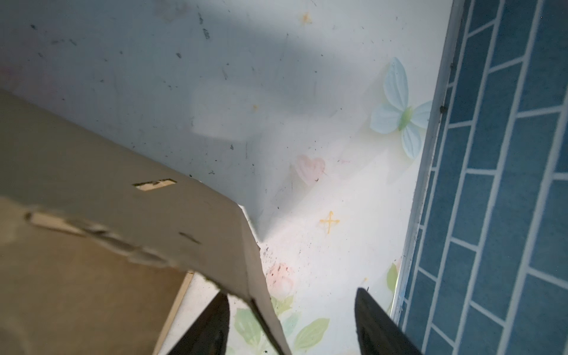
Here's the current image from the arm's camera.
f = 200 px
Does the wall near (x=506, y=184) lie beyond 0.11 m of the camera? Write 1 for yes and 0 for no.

1

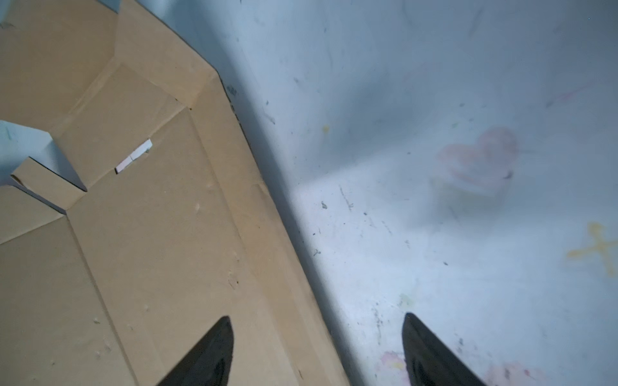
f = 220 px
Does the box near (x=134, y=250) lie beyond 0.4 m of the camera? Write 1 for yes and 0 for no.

0

